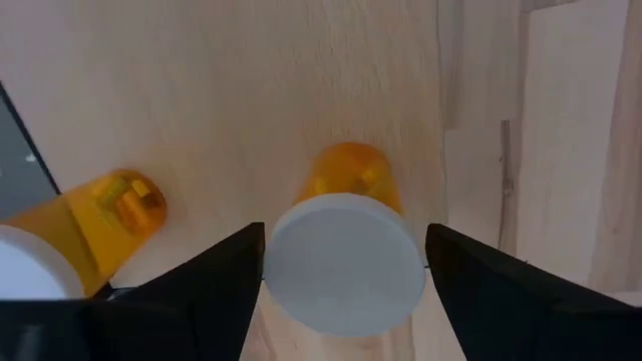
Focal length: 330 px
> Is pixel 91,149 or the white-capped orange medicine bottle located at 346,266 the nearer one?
the white-capped orange medicine bottle located at 346,266
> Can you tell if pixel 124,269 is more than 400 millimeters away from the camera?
no
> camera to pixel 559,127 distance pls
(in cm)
17.2 centimeters
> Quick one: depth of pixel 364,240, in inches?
3.2 inches
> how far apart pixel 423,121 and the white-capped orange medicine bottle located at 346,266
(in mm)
77 millimeters
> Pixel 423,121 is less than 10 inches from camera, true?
yes
